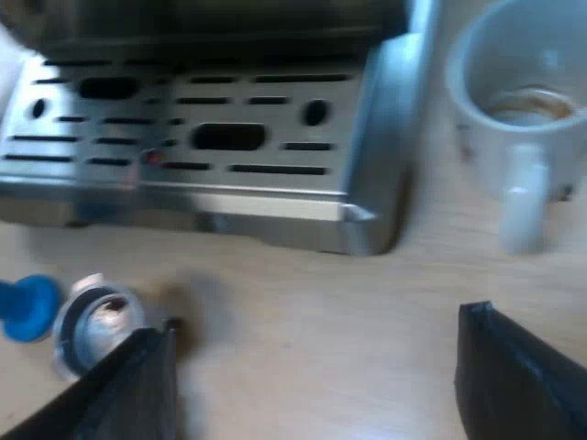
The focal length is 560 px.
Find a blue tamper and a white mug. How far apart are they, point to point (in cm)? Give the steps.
Blue tamper: pixel (27, 307), depth ≈ 41.8 cm
White mug: pixel (514, 101), depth ≈ 35.8 cm
Gap in the image plane ≈ 36.4 cm
Depth gap = 41.8 − 35.8 = 6.0 cm
Distance = √(gap in the image plane² + depth gap²) = √(36.4² + 6.0²) = 36.9 cm
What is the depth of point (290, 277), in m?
0.378
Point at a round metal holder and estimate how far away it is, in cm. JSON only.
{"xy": [96, 321], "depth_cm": 35.5}
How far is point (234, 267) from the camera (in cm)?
39.3
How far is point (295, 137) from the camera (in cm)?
34.5
